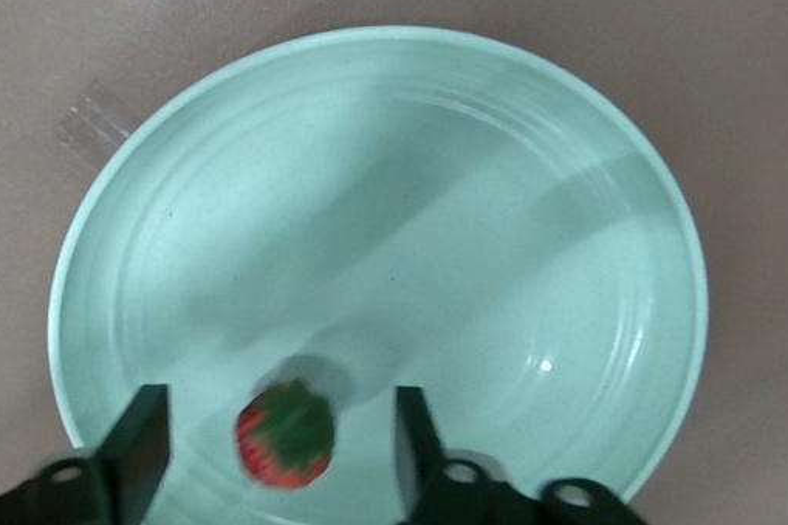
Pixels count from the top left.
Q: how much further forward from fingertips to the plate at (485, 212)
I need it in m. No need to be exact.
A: About 0.03m
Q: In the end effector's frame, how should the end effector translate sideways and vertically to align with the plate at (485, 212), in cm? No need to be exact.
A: Right 6cm, then up 5cm
